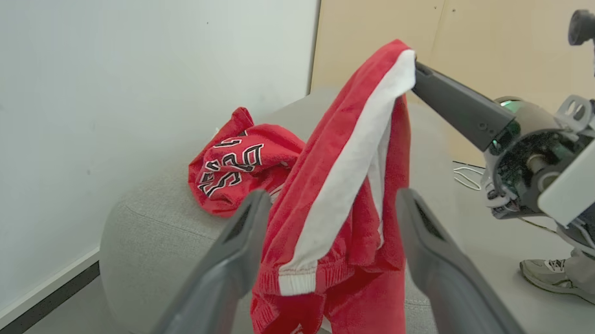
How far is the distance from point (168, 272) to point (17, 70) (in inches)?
16.00

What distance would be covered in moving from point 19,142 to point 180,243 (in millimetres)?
354

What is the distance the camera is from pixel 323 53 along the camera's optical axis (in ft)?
5.215

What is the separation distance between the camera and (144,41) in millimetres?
727

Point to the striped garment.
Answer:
(344, 198)

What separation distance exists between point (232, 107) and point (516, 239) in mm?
1104

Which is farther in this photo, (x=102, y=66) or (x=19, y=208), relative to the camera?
(x=102, y=66)

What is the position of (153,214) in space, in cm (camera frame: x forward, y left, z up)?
(47.2, 20.7, -7.0)

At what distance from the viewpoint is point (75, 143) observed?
642mm

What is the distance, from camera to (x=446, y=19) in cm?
132.5

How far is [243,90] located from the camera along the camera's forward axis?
3.792 ft

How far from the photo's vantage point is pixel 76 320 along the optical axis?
657 millimetres

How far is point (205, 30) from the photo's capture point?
89.6 centimetres

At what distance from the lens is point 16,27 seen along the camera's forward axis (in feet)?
1.650

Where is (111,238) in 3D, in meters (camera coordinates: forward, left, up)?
(0.493, 0.281, -0.108)

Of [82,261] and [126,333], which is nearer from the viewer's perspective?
[126,333]

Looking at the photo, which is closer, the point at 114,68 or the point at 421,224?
the point at 421,224

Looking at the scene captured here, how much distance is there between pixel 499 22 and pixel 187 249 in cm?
148.0
